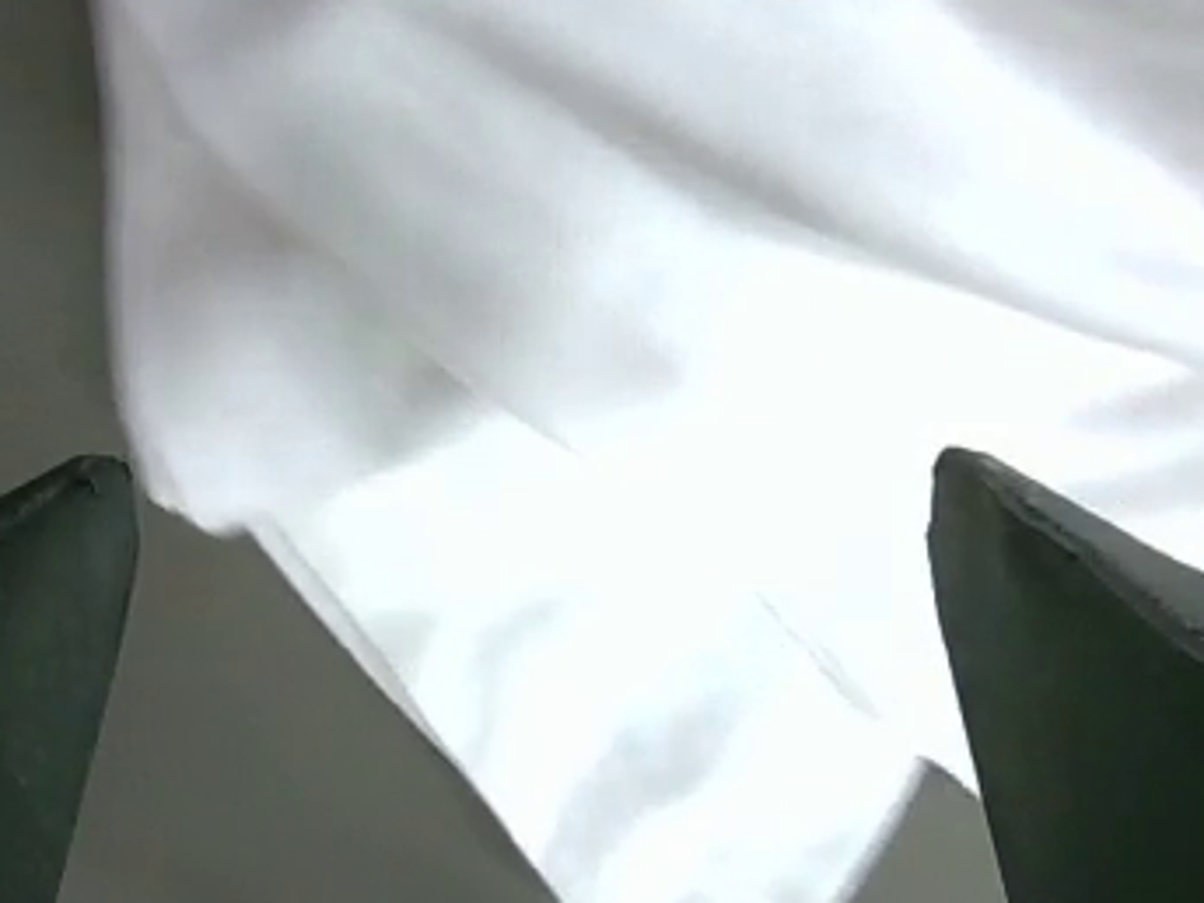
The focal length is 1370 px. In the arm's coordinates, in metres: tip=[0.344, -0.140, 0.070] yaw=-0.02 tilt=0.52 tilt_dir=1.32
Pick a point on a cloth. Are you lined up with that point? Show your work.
Cloth: pixel (607, 190)
Spot straight below the gripper: (485, 326)
Error right in the picture ~ 0.017 m
Error up in the picture ~ 0.020 m
Picture right, in the arm's axes = (cos(yaw), sin(yaw)) = (cos(-0.02), sin(-0.02)) = (1.000, -0.020)
Picture up, in the arm's axes = (-sin(yaw), cos(yaw)) = (0.020, 1.000)
Move = error right * picture right + error up * picture up = 0.017 * (1.000, -0.020) + 0.020 * (0.020, 1.000) = (0.017, 0.020) m
New position = tip + move = (0.344, -0.140) + (0.017, 0.020) = (0.361, -0.120) m
Distance to move = sqrt(0.017**2 + 0.020**2) = 0.026 m
Lined up (within 0.02 m)? 0.026 >= 0.02, so no
